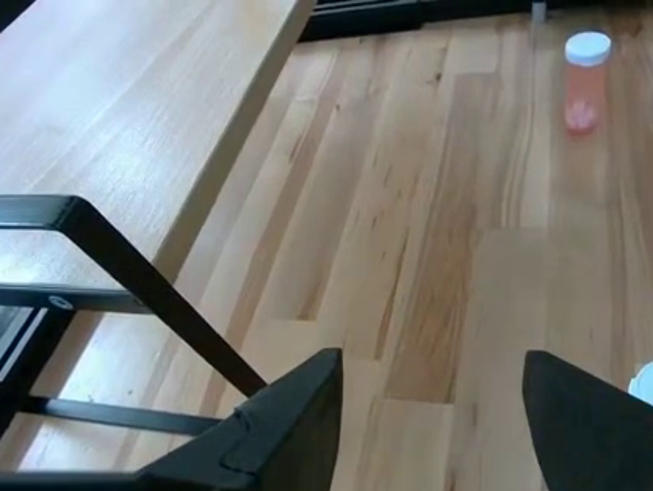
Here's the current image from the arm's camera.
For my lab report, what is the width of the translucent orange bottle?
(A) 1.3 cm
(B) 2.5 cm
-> (B) 2.5 cm
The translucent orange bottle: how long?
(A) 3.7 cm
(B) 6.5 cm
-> (B) 6.5 cm
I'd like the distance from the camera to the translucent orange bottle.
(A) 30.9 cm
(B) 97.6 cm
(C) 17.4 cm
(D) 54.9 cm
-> (A) 30.9 cm
